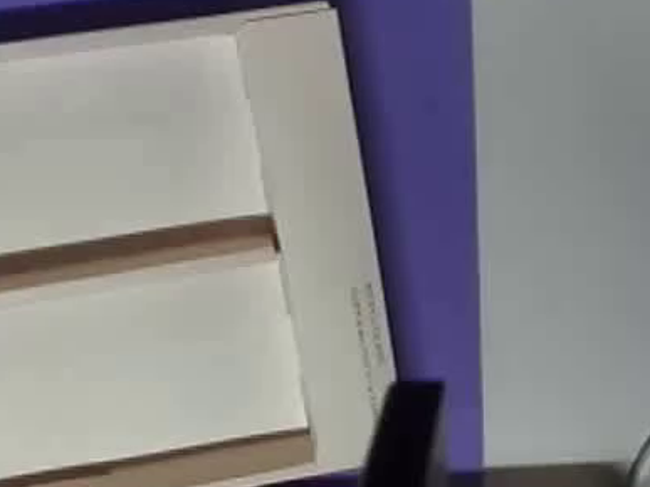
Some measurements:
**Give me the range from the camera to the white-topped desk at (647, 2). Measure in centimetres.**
48

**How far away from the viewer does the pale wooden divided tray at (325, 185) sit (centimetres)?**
48

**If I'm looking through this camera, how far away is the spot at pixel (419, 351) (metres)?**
0.52

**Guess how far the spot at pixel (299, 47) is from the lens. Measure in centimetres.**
46

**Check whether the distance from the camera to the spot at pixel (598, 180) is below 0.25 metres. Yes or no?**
No

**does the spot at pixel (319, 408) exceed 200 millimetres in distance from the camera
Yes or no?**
Yes

